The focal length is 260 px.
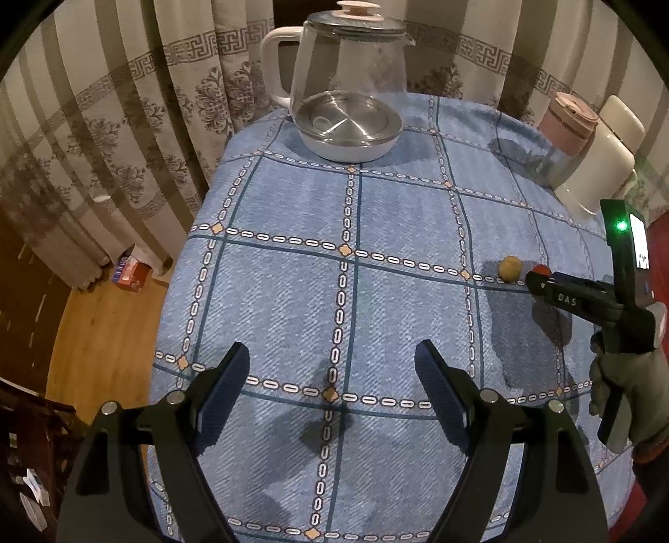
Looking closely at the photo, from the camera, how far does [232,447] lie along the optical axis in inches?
6.25

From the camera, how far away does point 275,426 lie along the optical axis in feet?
0.564

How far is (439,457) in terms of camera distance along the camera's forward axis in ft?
0.535

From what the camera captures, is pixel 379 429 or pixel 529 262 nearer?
pixel 379 429

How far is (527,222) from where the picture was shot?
274 mm

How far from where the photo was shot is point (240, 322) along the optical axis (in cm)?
20.5

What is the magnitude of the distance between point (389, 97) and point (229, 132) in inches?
11.76

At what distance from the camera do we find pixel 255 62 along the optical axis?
0.326 metres

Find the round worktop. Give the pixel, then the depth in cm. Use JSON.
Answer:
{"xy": [292, 292], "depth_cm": 22.1}

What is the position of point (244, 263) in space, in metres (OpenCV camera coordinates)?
(-0.079, -0.010, 0.226)

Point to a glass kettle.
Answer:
[349, 96]

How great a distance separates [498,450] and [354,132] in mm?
348

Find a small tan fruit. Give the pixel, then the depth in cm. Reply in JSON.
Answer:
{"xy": [509, 268], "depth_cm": 22.6}

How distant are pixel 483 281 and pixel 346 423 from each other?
0.636ft

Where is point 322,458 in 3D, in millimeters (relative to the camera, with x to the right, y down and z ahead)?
(-7, 143, 164)

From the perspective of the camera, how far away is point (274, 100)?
1.011ft

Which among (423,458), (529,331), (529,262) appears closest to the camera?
(423,458)

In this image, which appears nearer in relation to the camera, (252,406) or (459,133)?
(252,406)

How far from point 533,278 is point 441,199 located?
146 mm

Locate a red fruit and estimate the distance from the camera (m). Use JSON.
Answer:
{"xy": [542, 268], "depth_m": 0.223}

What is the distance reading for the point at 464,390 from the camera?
7.6 cm
